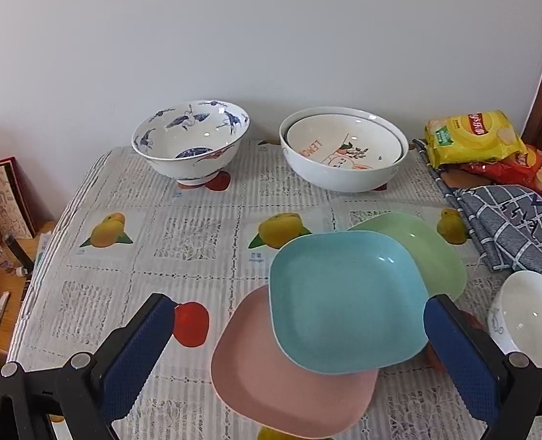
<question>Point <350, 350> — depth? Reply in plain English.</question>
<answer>The depth of point <350, 350> is 234 mm.</answer>
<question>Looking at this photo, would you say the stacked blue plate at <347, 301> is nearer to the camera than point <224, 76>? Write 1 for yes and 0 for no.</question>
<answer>1</answer>
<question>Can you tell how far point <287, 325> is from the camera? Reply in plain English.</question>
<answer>Looking through the camera, point <287, 325> is about 246 mm away.</answer>
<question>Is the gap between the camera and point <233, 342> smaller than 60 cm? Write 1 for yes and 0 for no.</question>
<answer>1</answer>
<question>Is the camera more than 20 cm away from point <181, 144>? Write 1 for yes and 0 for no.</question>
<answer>1</answer>
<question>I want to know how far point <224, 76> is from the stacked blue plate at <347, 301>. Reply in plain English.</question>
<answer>Going straight from point <224, 76> to the stacked blue plate at <347, 301> covers 412 mm.</answer>
